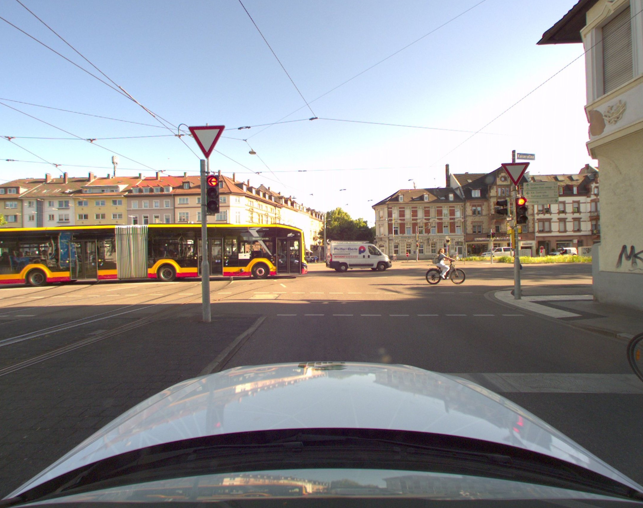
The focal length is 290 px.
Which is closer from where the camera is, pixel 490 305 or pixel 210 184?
pixel 210 184

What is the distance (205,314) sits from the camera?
7071mm

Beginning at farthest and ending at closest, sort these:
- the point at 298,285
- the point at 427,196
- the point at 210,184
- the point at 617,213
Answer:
the point at 427,196
the point at 298,285
the point at 617,213
the point at 210,184

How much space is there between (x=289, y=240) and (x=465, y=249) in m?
50.7

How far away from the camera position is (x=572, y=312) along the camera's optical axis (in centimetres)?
694

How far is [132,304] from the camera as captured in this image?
29.1 ft

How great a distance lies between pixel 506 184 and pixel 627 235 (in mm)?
59054

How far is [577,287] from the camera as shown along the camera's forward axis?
10.8 meters

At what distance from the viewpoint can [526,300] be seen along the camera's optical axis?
871cm

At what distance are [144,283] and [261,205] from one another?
5304 centimetres

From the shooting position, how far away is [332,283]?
13985 millimetres

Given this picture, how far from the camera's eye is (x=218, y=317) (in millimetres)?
6592

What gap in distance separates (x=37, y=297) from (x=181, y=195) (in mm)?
51641

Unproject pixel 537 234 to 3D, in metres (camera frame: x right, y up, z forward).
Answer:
(42.34, 3.76, 57.41)

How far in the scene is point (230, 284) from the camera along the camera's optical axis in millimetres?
14304

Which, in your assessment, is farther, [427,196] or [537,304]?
[427,196]

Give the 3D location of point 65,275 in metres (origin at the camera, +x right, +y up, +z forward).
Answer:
(-14.16, -1.16, 15.80)

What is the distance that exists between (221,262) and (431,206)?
50.5 m

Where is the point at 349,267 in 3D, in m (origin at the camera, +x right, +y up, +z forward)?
(2.10, -0.97, 21.70)

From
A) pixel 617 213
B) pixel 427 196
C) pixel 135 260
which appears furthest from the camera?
pixel 427 196

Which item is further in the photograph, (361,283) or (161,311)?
(361,283)

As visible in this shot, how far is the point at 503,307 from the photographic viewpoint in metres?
7.91

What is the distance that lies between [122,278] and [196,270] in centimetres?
380
